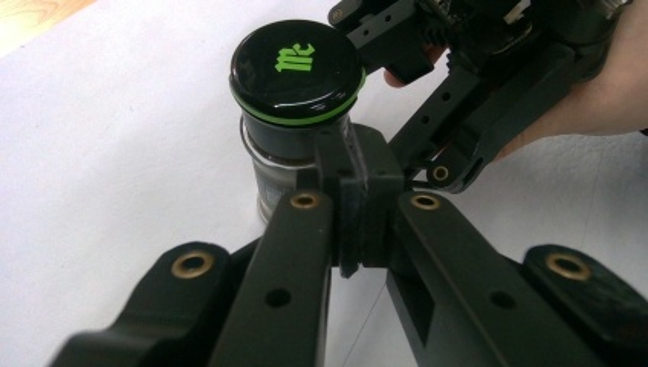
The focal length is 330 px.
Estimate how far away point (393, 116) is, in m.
0.231
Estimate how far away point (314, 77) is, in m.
0.098
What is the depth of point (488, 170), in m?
0.217
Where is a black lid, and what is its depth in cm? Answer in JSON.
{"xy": [298, 72], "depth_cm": 9.8}
